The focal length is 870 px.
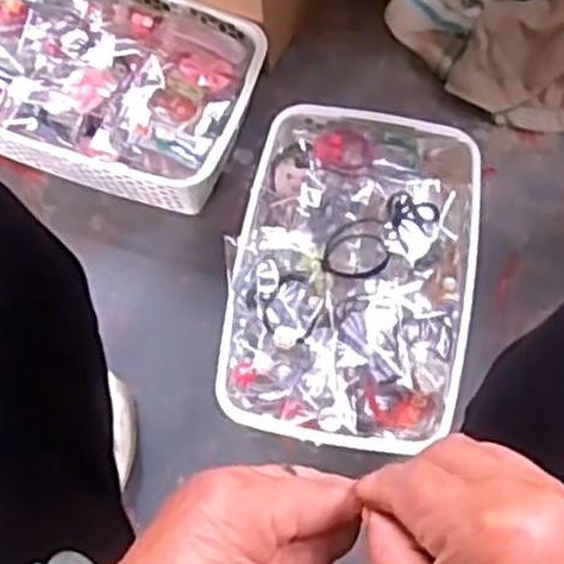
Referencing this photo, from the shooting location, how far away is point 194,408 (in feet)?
2.66

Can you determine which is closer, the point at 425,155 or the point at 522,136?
the point at 425,155

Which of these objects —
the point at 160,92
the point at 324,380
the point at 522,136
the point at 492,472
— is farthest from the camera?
the point at 522,136

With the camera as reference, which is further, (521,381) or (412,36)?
(412,36)

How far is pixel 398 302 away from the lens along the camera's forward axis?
2.356 ft

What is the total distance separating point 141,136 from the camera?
2.583 feet

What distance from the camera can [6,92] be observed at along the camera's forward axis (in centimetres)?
79.8

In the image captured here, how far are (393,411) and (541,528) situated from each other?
44.3 centimetres

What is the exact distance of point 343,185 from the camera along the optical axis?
75.4cm

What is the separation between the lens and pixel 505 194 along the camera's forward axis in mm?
880

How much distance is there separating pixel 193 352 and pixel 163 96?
0.24 meters

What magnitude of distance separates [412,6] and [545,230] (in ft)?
0.89

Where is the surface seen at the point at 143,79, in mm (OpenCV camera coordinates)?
(-130, -190, 806)

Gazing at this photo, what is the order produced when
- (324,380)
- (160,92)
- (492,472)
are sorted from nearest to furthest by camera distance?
1. (492,472)
2. (324,380)
3. (160,92)

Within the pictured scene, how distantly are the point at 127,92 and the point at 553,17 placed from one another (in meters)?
0.43

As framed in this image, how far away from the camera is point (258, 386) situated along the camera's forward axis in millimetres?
714

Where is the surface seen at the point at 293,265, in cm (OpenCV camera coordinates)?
(1.0, -1.4, 73.4)

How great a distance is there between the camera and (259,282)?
0.72 meters

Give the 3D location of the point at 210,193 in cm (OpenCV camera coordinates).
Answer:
(-7.1, -8.8, 85.9)

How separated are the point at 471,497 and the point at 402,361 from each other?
41.8cm

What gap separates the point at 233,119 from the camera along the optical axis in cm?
79.7

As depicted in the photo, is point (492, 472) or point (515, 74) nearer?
point (492, 472)

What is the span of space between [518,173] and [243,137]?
0.28 metres
